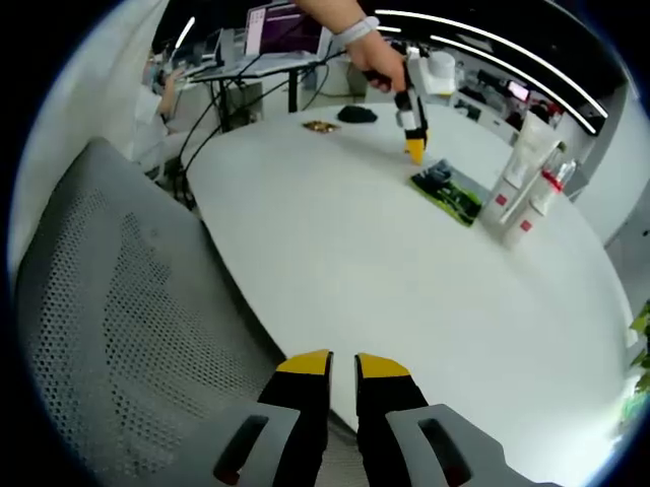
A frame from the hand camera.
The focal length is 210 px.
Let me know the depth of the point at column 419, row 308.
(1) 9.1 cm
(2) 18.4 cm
2
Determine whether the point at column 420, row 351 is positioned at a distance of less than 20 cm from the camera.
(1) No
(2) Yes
2
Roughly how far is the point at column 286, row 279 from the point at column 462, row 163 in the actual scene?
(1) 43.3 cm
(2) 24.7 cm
1
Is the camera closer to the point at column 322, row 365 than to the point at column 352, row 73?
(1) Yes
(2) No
1
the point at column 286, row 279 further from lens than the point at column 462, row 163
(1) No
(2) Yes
1
